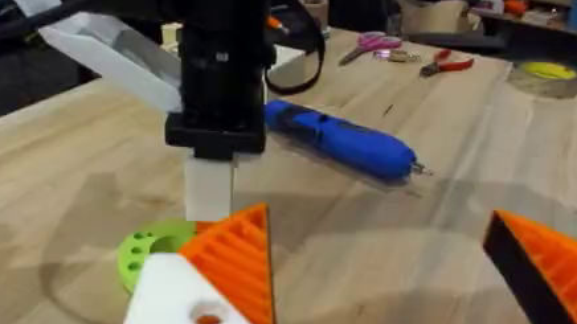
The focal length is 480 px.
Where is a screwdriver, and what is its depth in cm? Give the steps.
Location: (364, 148)
Opposite edges: (338, 161), (355, 124)
Apparent size = √((355 - 338)² + (161 - 124)²) = 41 px
True size ≈ 4.4 cm
Depth = focal length × true size / apparent size = 480 × 4.4 / 41 = 51.5 cm
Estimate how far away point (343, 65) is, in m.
0.84
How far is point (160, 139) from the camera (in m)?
0.59
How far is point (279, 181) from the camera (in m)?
0.52
